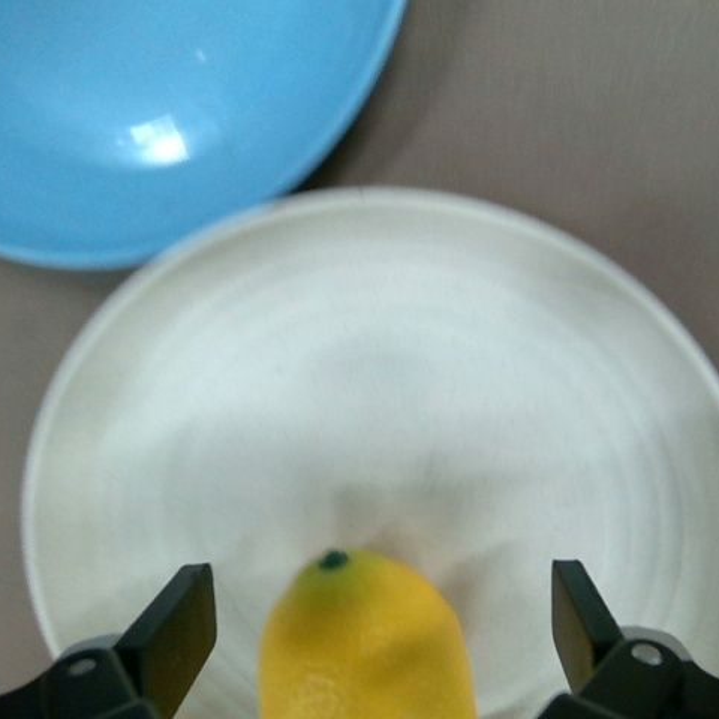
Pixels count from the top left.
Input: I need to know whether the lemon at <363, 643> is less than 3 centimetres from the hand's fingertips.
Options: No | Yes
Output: Yes
